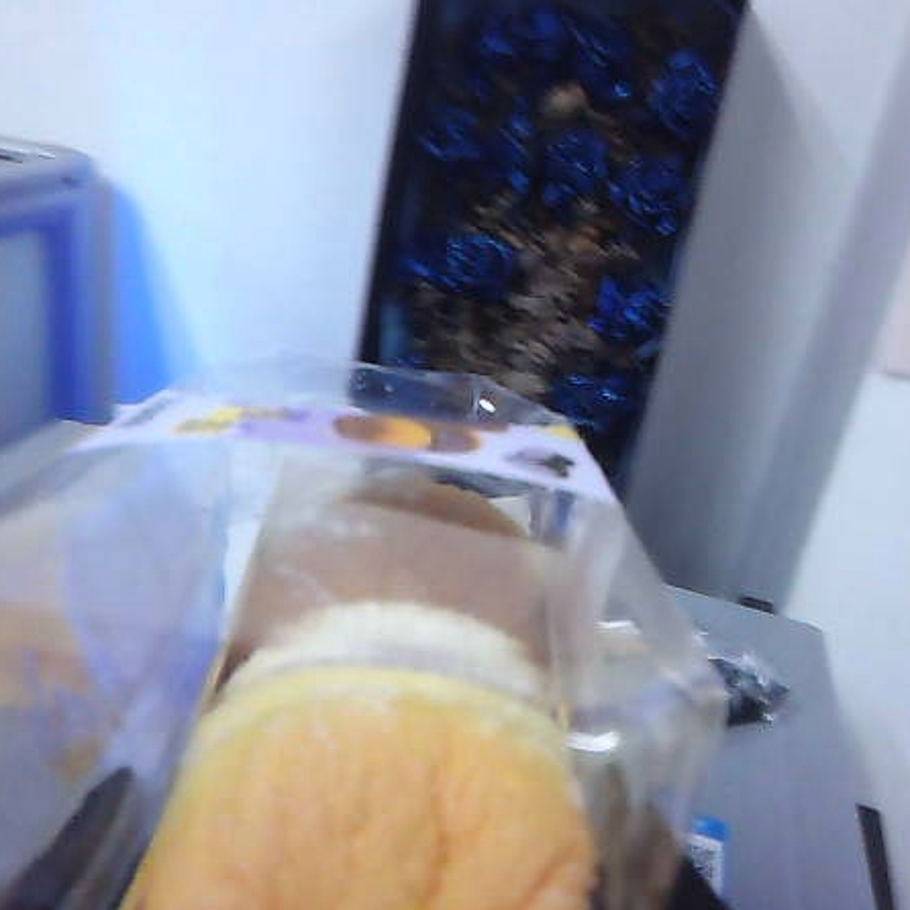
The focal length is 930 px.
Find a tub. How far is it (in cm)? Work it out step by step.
Position in the image: (570, 200)
Endpoints: (394, 143), (691, 217)
Size in the image = √((691 − 394)² + (217 − 143)²) = 306 px
Real size ≈ 20.7 cm
Distance = focal length × real size ÷ size in the image = 930 × 20.7 ÷ 306 = 62.9 cm
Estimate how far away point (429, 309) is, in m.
0.671
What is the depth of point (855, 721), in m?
0.616
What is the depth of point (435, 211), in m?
0.656
